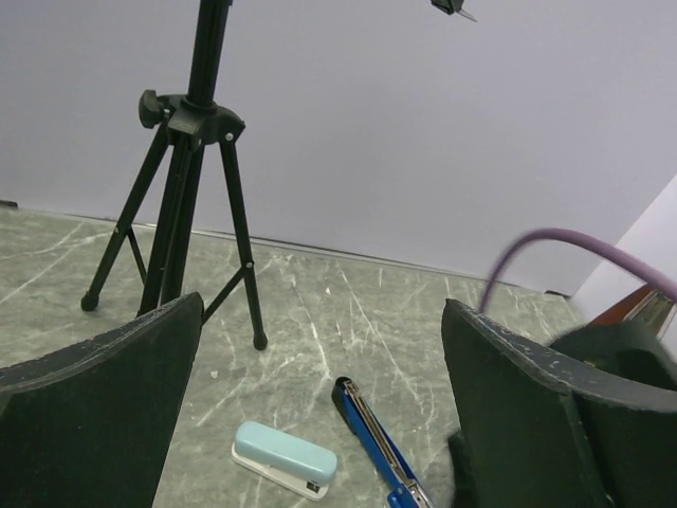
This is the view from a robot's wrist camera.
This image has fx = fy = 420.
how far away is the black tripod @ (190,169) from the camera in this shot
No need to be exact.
Somewhere near 322 millimetres.
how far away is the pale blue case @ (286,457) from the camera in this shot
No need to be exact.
Somewhere near 392 millimetres.
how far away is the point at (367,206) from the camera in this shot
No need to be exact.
Somewhere near 760 millimetres.
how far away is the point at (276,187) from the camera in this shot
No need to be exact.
Somewhere near 710 millimetres.
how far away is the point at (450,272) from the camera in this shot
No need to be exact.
Somewhere near 878 millimetres.
